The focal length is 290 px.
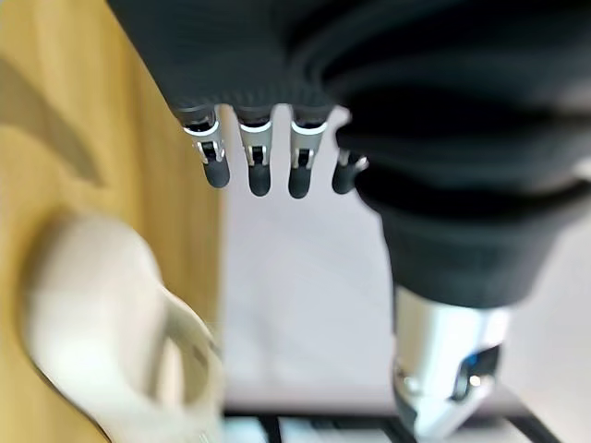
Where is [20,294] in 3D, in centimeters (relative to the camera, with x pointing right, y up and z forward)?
(-13.9, -2.8, 14.1)

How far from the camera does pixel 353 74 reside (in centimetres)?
5.5

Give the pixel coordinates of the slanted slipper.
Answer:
(102,333)

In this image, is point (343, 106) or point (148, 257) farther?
point (148, 257)

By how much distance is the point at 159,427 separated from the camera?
209mm

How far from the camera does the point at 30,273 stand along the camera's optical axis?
0.471ft

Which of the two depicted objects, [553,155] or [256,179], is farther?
[256,179]

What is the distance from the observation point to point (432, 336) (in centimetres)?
8.0

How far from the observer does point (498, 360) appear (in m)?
0.088

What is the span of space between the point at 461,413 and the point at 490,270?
2.88 inches

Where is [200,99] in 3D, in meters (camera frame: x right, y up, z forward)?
(-0.029, 0.041, 0.085)

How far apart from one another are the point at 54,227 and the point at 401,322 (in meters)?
0.180

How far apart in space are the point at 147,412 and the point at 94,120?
0.639 ft

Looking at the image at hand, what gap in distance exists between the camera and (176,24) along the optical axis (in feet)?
0.203

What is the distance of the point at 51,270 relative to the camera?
0.486ft

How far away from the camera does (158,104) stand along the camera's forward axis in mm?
213

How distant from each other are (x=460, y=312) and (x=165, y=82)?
0.101 m

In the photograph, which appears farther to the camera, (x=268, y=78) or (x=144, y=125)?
(x=144, y=125)
